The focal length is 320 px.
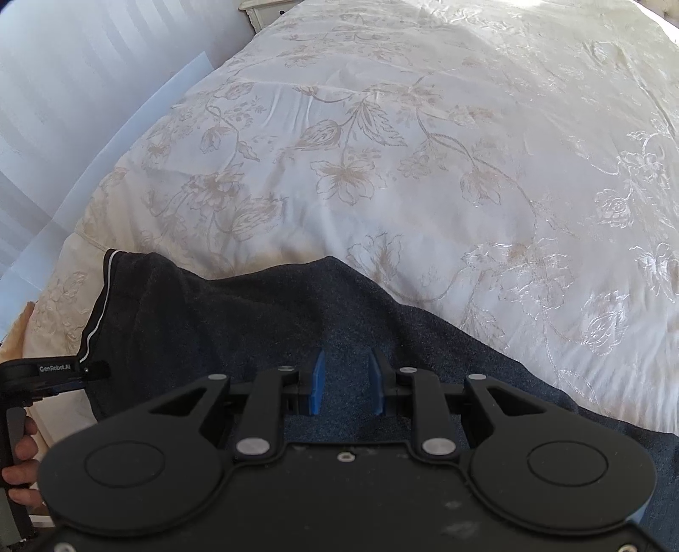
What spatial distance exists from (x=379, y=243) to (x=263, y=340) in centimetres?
12.4

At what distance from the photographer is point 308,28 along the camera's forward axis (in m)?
0.521

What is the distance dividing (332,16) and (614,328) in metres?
0.790

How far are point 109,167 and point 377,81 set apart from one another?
41.81 inches

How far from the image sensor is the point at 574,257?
23.2cm

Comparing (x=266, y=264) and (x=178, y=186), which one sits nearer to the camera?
(x=266, y=264)

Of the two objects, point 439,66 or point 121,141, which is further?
point 121,141

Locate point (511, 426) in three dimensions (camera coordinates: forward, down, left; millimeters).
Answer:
(59, 32, -36)

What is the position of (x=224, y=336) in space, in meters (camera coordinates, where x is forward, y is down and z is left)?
(0.218, 0.040, 0.092)

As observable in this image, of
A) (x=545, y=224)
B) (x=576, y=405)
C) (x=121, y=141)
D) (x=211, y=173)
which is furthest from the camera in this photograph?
(x=121, y=141)

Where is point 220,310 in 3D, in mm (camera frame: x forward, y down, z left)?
(225, 22, 98)

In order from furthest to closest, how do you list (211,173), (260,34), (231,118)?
(260,34)
(231,118)
(211,173)

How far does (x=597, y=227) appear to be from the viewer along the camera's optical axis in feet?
0.779

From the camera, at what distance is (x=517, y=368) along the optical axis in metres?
0.180

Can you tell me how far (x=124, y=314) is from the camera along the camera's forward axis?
0.258 meters

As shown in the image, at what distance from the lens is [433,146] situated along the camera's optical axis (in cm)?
30.4

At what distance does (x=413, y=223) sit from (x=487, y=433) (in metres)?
0.224

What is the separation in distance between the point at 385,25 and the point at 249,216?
20.24 inches

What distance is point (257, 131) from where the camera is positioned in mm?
357

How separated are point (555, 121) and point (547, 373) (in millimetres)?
315

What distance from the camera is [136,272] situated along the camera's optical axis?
271 mm

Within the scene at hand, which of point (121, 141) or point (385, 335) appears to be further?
point (121, 141)

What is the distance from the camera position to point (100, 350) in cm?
25.0
